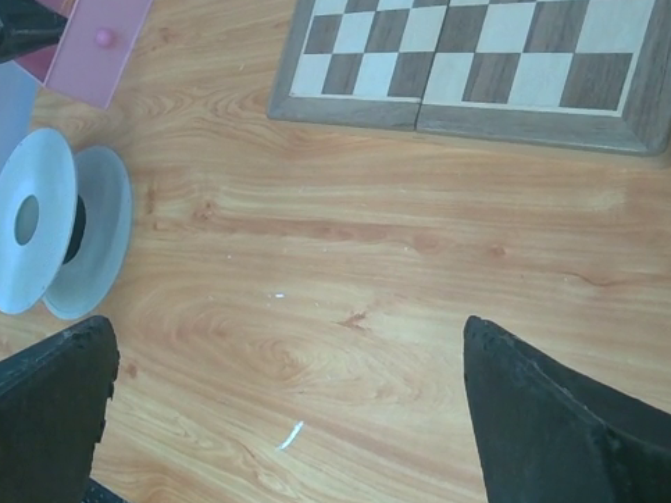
Which is nearer to the camera, would you say: the point at [506, 357] or the point at [220, 277]? -> point at [506, 357]
Which is nearer to the camera, would you say: the point at [224, 299] or the point at [403, 434]? -> point at [403, 434]
Which is nearer to the camera, would you say: the point at [467, 266] or the point at [20, 127]? -> point at [467, 266]
Tell me the distance from the camera to the point at [667, 268]. (Unit: mm) Number only. -> 309
Compute the norm of the vector from the point at [403, 434] to the point at [224, 299]. (Unit: mm) Number only. -> 199
If I drew a straight line from the point at [506, 357] to the point at [467, 266], how long would it be? (Unit: mm) Number only. -> 266
